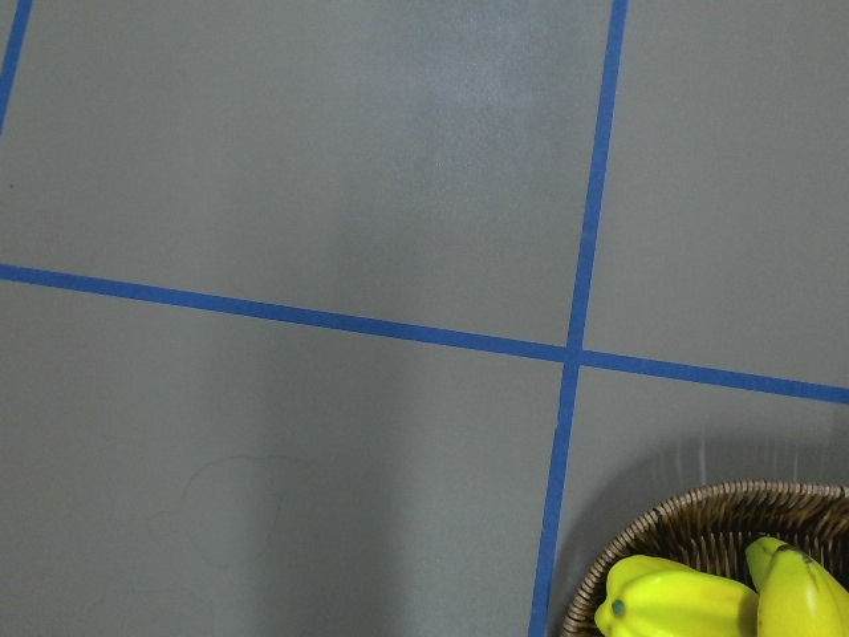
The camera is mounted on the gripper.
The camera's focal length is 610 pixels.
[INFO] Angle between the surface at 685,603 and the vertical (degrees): 73
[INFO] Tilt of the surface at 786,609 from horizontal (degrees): 39
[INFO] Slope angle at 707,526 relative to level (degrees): 31
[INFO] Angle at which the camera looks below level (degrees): 85
